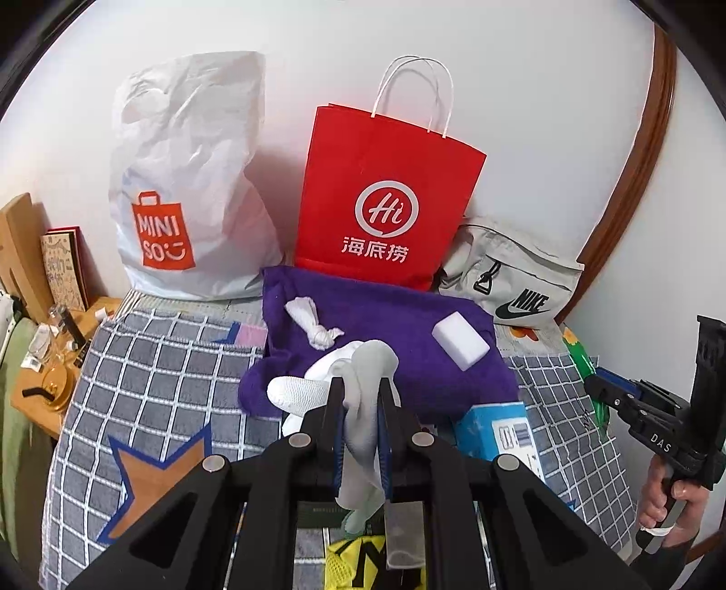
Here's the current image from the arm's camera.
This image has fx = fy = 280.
which farther the white glove near (363, 400) or the checked bed cover near (159, 372) = checked bed cover
depth difference (the purple towel near (390, 313) farther than the knotted white cloth near (313, 325)) (mm) = 81
the crumpled white plastic bag near (191, 182) depth from viewpoint (mm) = 218
depth reading for the surface at (135, 395) (mm) = 239
camera range gap the surface at (525, 319) over the red paper bag near (386, 195) (mm) = 149
camera-to-surface at (531, 337) distance (mm) = 507
camera depth of the white sponge block near (461, 345) (mm) = 385
depth of the surface at (561, 201) (mm) = 469
